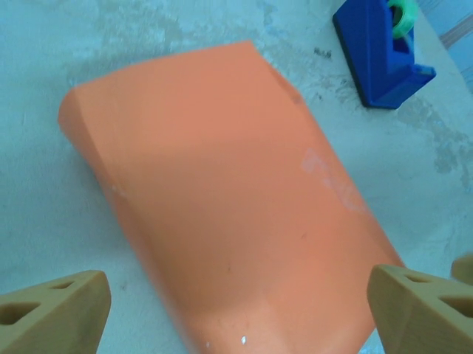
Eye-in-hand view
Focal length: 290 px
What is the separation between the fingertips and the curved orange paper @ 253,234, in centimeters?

The curved orange paper @ 253,234 is located 7.0 cm from the end effector's fingertips.

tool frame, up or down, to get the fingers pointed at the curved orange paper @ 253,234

To aim directly at the curved orange paper @ 253,234, the end effector must shift, in its own frame, down.

